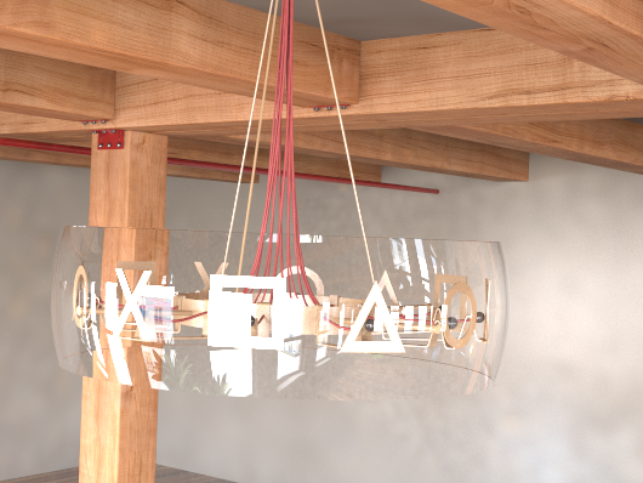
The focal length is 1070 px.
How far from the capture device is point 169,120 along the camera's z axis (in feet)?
17.0

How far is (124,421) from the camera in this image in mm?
5513

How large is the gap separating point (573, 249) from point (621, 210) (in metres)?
0.51

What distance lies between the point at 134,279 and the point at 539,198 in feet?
26.6

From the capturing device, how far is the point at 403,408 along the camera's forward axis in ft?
33.2

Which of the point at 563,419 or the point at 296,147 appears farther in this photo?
the point at 563,419

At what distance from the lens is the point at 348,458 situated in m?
10.4

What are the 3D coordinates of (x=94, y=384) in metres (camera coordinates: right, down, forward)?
(-1.20, 0.75, 5.59)

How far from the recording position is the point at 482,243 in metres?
1.73

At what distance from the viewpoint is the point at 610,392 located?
902 centimetres

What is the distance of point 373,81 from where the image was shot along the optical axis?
14.8ft

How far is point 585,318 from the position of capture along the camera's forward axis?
9158 mm

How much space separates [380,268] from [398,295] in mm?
48

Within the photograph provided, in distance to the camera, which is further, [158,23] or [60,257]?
[158,23]

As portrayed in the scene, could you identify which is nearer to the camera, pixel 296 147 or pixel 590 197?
pixel 296 147

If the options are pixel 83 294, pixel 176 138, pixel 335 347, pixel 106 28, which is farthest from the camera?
pixel 176 138

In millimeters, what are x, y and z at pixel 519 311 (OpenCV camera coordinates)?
(1690, 598, 9480)

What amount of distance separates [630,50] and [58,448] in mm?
9273

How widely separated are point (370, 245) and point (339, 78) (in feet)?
9.60

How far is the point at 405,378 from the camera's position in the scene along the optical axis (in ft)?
5.26

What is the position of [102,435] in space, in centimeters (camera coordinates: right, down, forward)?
(-114, 101, 555)

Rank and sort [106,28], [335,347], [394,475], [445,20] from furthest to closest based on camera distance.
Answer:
[394,475] → [445,20] → [106,28] → [335,347]

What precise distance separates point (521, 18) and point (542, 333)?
22.5 feet
